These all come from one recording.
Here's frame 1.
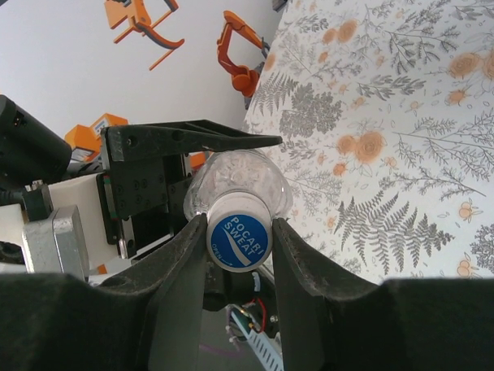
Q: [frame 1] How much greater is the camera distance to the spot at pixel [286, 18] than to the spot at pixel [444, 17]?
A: About 30.1 centimeters.
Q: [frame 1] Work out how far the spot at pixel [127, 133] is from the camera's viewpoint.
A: About 19.7 centimeters.
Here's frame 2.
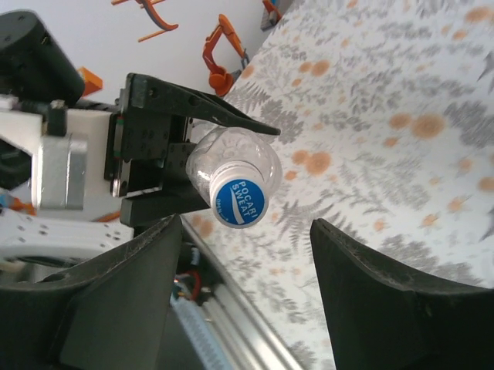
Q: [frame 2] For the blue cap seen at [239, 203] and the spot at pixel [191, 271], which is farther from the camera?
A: The spot at pixel [191, 271].
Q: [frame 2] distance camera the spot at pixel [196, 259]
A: About 59.6 centimeters.
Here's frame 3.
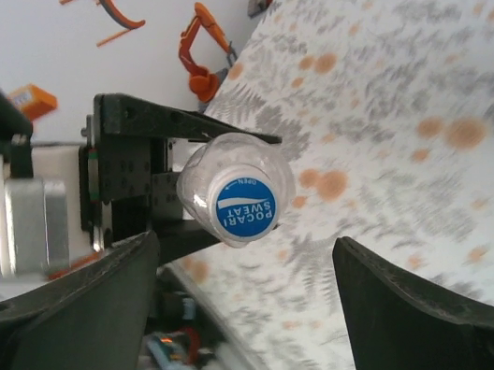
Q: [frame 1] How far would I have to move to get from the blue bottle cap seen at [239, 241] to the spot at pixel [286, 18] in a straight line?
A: About 68.7 centimeters.
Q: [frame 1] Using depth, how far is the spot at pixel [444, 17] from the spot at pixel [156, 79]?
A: About 54.0 centimeters.
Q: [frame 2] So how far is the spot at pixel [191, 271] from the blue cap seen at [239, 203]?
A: About 48.1 centimeters.
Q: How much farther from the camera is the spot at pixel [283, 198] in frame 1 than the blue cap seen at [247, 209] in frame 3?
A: 3.6 centimeters.
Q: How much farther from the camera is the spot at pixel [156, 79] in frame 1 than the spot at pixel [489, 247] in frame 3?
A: 32.9 centimeters.
